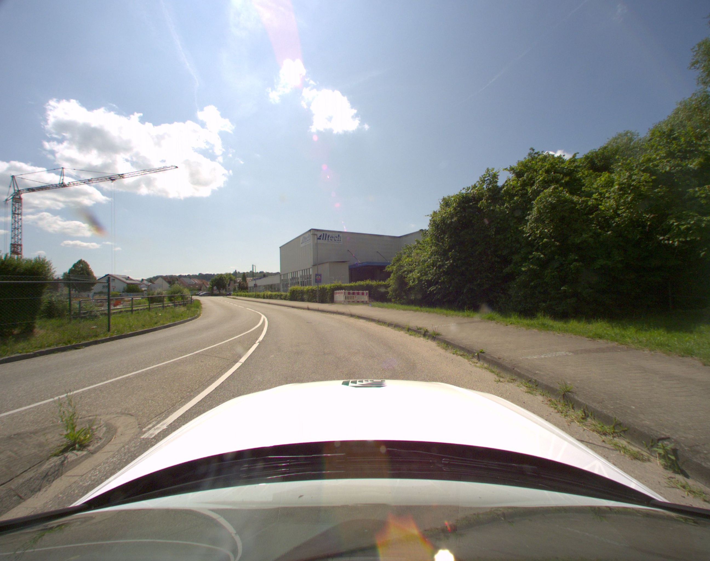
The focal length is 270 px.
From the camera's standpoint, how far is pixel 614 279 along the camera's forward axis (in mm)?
9068

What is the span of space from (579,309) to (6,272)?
60.0 ft

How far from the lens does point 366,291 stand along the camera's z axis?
24.3 meters

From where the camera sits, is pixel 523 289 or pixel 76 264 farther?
pixel 76 264

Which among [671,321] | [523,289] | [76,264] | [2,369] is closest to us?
[2,369]

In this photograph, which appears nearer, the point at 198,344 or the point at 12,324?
the point at 198,344

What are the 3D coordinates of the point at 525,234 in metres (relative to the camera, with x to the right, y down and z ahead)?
(5.85, -1.56, 9.40)

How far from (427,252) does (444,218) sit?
9.19 feet

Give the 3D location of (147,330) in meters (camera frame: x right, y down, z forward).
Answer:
(-8.46, 2.01, 10.57)

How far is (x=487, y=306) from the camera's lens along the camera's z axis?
41.1ft

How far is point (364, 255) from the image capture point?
3907 centimetres

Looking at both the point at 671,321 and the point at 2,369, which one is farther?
the point at 671,321

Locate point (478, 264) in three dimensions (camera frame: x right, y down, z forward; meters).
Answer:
(5.58, -0.66, 12.51)

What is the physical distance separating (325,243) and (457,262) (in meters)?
25.7

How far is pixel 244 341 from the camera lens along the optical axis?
7438 mm

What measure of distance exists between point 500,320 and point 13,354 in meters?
13.5

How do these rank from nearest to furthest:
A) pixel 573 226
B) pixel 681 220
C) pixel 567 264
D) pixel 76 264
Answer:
pixel 681 220 → pixel 573 226 → pixel 567 264 → pixel 76 264

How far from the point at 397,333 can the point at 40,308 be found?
40.3 ft

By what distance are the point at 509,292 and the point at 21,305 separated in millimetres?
17304

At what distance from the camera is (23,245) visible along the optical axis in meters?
64.1

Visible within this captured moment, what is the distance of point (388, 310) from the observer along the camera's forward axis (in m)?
14.4

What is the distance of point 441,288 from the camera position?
44.3 ft

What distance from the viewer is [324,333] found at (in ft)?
28.4
